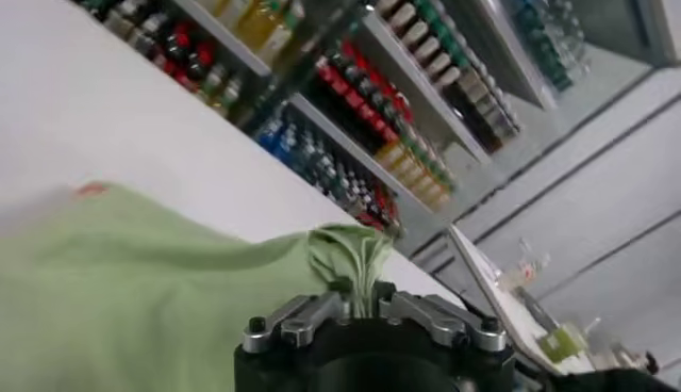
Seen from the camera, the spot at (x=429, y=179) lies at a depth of 1535 mm.
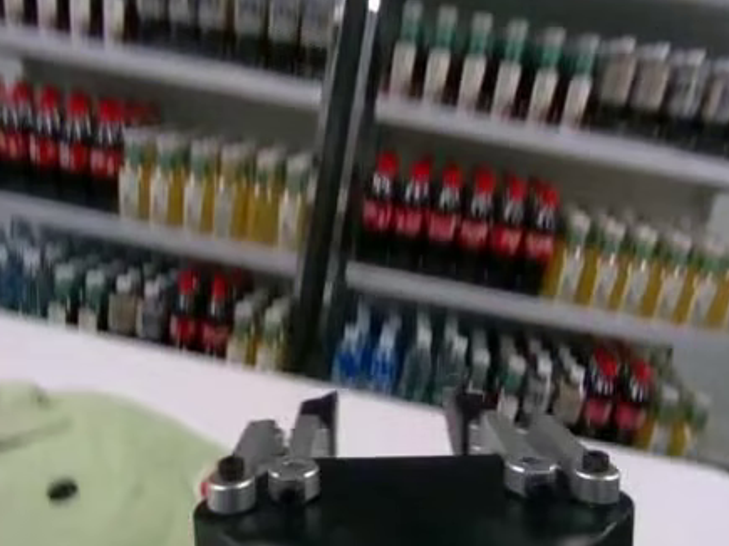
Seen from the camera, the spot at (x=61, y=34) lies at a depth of 1224 mm.
